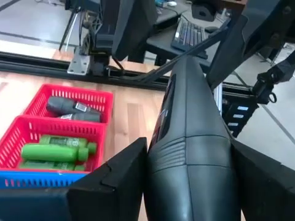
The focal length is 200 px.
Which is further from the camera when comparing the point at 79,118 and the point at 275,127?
the point at 275,127

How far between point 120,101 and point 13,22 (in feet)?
9.194

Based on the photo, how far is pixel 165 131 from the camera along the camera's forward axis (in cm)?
8.7

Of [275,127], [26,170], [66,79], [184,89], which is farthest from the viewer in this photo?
[275,127]

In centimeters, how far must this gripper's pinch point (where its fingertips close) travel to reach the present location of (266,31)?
10.8

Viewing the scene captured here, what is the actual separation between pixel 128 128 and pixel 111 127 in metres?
0.042

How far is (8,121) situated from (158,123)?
0.444 meters

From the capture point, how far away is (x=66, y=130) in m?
0.397

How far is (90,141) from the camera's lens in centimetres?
41.3

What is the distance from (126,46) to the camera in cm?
16.0

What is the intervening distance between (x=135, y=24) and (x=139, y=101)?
0.429 meters

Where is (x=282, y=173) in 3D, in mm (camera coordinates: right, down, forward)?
(46, 21, 62)

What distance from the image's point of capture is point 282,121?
2366mm

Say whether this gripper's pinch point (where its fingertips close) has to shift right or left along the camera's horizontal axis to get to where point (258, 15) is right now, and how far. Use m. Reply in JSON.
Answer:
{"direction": "right", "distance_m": 0.050}

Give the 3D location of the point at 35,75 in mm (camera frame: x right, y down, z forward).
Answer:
(-307, -96, 583)

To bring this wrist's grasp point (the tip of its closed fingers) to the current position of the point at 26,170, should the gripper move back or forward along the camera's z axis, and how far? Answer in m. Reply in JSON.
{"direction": "forward", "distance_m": 0.191}

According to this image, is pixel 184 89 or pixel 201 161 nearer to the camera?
pixel 201 161

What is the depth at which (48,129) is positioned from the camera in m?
0.394

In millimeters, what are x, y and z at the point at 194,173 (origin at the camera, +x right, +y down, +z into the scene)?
(18, 24, 72)

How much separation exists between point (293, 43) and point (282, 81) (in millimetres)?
639

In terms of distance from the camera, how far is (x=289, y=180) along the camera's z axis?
0.058m

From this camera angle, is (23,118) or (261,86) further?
(261,86)

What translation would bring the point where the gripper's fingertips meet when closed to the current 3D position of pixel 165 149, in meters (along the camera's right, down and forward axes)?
(-0.014, -0.004, -0.025)

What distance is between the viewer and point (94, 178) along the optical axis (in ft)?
0.214

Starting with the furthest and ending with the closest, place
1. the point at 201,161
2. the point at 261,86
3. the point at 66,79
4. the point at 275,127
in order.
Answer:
1. the point at 275,127
2. the point at 261,86
3. the point at 66,79
4. the point at 201,161

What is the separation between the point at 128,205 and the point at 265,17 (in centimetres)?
13.4

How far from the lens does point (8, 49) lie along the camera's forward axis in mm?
631
